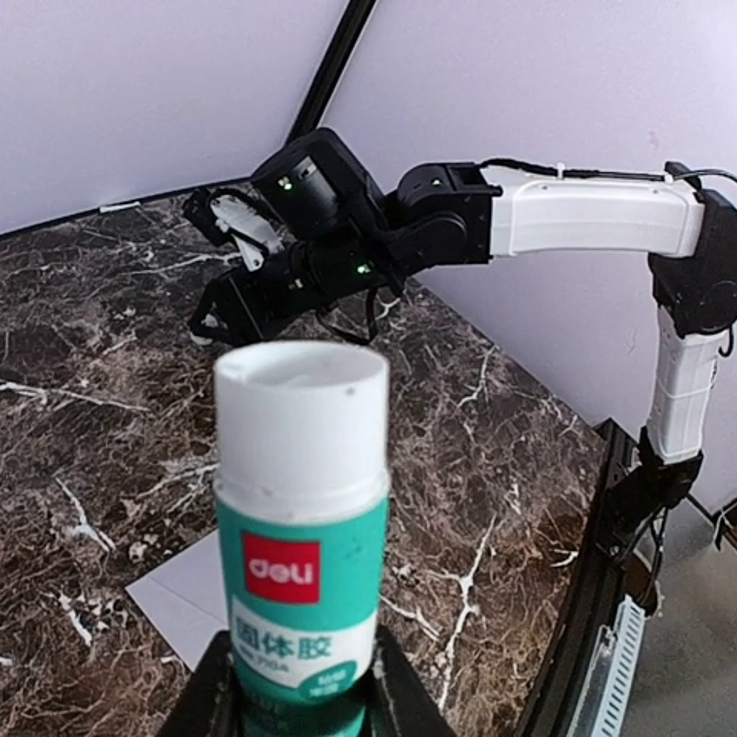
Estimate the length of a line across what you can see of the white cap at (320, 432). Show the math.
Actual span ≈ 2.0 cm
Endpoints: (218, 432), (386, 432)
Span in pixels = 386 - 218 = 168 px
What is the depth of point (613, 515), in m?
0.562
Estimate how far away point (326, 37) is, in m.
0.756
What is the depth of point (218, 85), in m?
0.669
